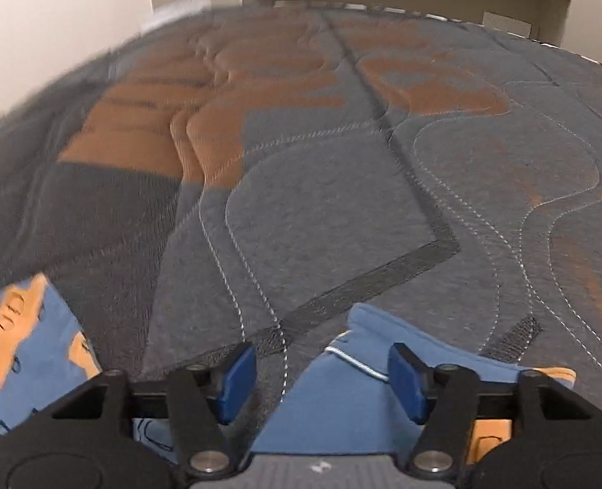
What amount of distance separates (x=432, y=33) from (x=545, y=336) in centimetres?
74.5

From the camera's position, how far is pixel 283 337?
0.218 metres

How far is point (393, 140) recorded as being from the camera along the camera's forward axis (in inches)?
14.62

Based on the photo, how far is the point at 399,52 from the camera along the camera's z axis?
59.5 centimetres

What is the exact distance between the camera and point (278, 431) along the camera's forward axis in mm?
136

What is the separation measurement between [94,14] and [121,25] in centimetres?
17.5

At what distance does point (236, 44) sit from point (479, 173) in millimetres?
538

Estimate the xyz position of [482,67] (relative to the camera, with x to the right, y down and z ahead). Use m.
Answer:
(0.307, -0.309, 0.561)

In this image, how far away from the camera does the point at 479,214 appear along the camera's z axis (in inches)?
11.39

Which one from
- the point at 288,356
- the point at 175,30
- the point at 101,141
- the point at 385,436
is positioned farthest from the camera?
the point at 175,30

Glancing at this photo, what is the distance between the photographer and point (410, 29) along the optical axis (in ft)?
2.391

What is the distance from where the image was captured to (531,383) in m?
0.076

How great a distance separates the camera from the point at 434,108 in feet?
1.403

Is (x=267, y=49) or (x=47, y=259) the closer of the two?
(x=47, y=259)

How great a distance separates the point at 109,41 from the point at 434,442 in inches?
74.59

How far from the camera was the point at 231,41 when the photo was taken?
26.36 inches

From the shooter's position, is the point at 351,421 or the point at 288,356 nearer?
the point at 351,421

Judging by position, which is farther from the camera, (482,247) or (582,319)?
(482,247)

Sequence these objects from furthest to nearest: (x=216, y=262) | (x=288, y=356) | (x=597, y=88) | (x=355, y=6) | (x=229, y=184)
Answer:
(x=355, y=6)
(x=597, y=88)
(x=229, y=184)
(x=216, y=262)
(x=288, y=356)

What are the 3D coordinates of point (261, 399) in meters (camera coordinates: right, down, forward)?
(-0.021, 0.078, 0.183)

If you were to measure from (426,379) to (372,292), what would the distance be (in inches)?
5.84

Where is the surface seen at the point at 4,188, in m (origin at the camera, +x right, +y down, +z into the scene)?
(-0.361, -0.071, 0.362)

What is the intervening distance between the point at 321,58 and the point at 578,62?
69.0cm
